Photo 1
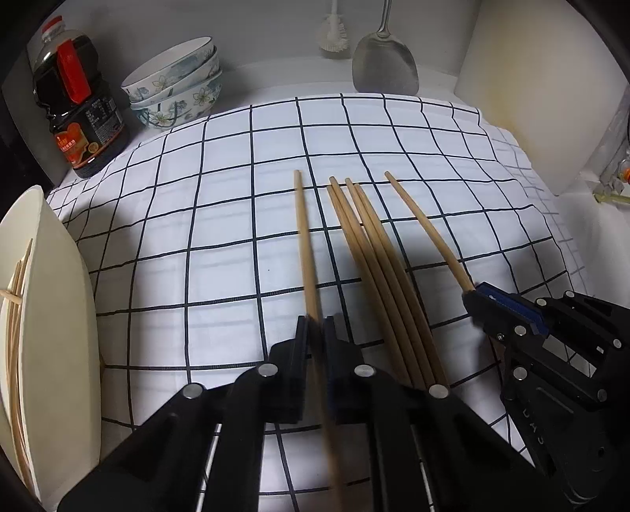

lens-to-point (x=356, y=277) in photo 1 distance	142 mm
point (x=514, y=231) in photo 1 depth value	161 mm
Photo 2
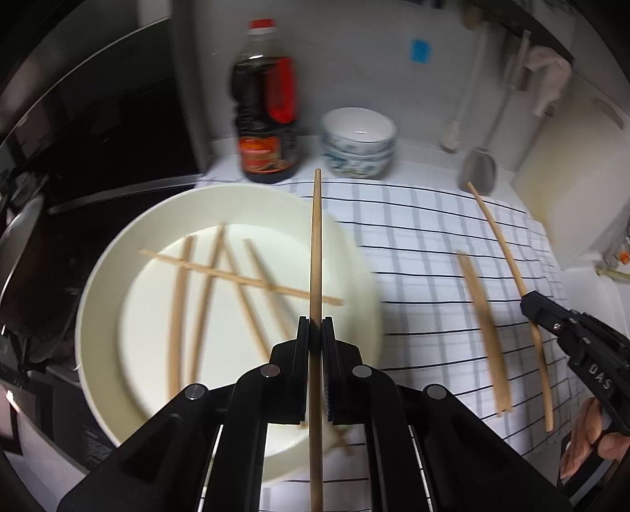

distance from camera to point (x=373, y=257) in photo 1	147 mm
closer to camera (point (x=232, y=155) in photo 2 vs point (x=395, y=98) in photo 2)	point (x=395, y=98) in photo 2
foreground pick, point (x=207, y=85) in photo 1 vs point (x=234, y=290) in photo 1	point (x=234, y=290) in photo 1
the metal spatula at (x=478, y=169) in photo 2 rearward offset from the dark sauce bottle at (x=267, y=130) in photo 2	52 mm
